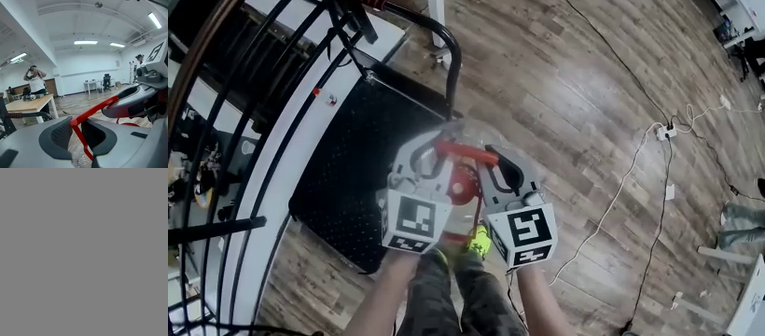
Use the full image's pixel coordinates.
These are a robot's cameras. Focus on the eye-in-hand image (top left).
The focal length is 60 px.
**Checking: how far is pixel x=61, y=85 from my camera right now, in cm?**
Looks like 387.9 cm.

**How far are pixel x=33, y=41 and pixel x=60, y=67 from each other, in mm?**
~2950 mm

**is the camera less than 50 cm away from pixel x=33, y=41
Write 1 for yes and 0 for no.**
0

